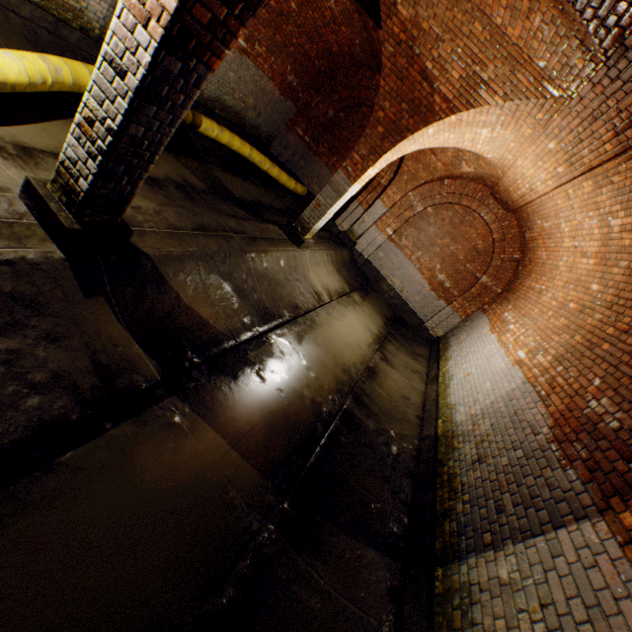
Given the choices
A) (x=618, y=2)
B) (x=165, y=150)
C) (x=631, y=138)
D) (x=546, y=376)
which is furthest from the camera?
(x=165, y=150)

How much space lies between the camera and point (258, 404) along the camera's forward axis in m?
3.90

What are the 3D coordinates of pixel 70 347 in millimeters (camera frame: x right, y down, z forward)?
(-1998, 253, 2572)

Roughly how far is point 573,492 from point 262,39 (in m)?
10.9

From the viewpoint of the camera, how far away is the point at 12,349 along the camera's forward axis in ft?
7.42

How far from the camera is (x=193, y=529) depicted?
98.9 inches

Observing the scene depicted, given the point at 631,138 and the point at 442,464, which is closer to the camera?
the point at 631,138

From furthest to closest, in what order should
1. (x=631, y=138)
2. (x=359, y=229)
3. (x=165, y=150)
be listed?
(x=359, y=229)
(x=165, y=150)
(x=631, y=138)

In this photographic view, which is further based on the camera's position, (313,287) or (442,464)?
(313,287)

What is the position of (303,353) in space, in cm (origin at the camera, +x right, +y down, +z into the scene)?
(-21, 64, 544)

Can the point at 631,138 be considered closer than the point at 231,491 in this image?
No

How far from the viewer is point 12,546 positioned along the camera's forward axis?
5.94 ft

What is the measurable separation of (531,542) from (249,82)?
11427mm

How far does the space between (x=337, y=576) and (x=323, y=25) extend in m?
11.5

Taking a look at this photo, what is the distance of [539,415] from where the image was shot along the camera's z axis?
154 inches

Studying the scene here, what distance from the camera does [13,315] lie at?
7.64 ft

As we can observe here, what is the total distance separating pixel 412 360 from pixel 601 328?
4699 millimetres

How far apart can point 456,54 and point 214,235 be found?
4446mm

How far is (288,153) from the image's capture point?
12125 mm

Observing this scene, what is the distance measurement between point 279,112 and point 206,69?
1004 cm

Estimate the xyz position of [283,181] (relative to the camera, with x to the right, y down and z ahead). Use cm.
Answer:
(-114, -479, 1122)

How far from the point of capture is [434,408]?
6.13 m

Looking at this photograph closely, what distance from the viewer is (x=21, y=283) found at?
2412mm
